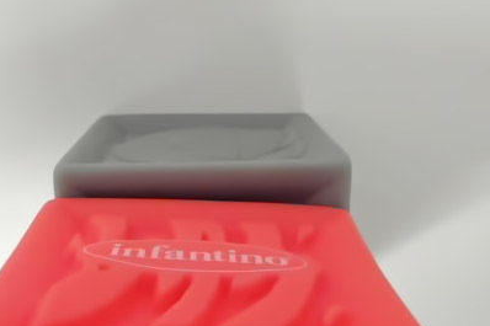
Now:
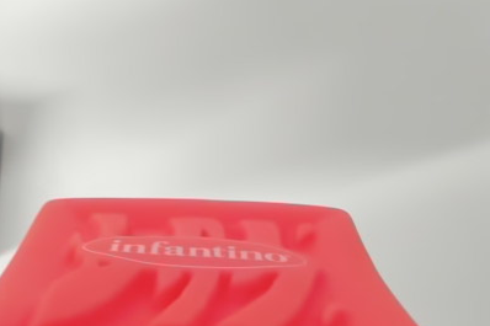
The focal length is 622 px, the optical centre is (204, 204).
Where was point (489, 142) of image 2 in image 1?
out of view
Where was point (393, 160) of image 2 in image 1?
out of view
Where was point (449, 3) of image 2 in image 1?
out of view
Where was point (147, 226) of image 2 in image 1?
moved
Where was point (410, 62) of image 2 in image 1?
out of view
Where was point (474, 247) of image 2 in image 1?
out of view
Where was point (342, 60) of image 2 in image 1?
out of view
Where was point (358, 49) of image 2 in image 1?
out of view
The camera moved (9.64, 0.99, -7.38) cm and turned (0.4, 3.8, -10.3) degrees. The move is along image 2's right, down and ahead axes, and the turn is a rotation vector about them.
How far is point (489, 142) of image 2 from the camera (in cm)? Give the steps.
Same point in image 1: out of view, so can't triangulate
Depth ~ 23.6 cm
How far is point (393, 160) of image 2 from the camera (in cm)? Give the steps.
Same point in image 1: out of view, so can't triangulate
Depth ~ 23.9 cm
